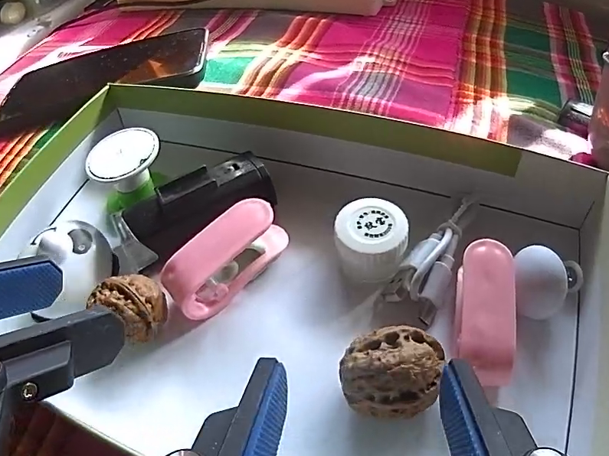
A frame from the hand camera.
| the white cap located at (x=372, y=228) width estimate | 1.0 in |
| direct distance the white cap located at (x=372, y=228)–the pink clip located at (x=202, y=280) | 2.4 in |
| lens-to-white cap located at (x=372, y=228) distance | 6.6 in |
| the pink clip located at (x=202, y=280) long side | 1.8 in |
